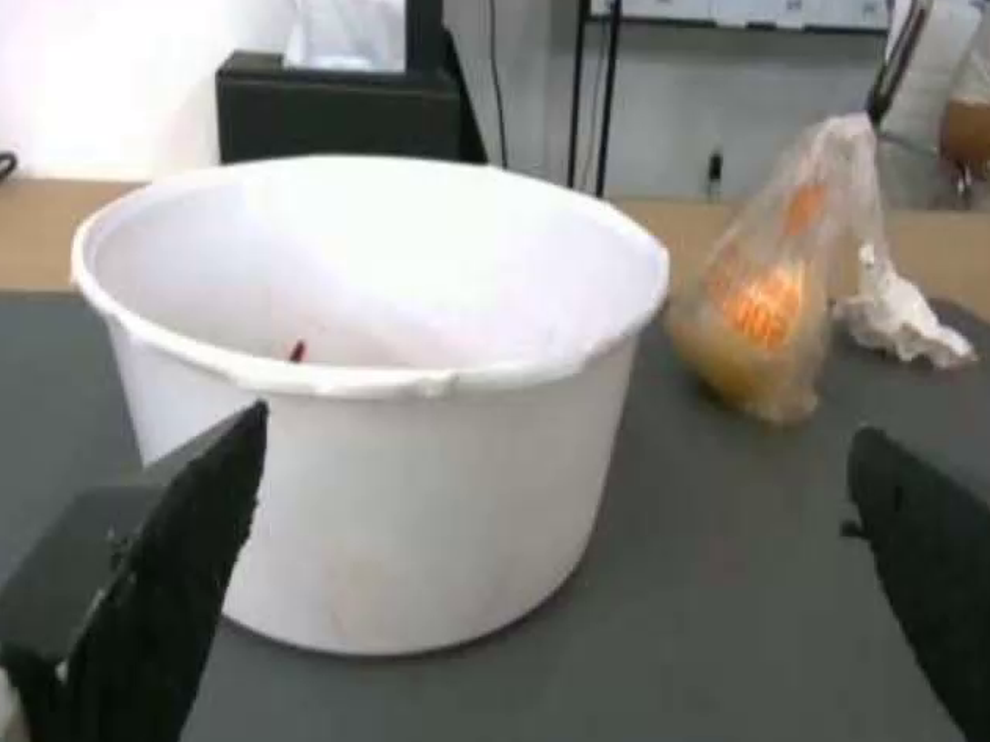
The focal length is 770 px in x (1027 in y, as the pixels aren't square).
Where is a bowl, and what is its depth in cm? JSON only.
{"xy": [374, 385], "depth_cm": 22.4}
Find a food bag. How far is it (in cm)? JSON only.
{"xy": [771, 300], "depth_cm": 41.4}
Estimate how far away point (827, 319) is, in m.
0.423
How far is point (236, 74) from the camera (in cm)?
61.6
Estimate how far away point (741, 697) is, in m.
0.276
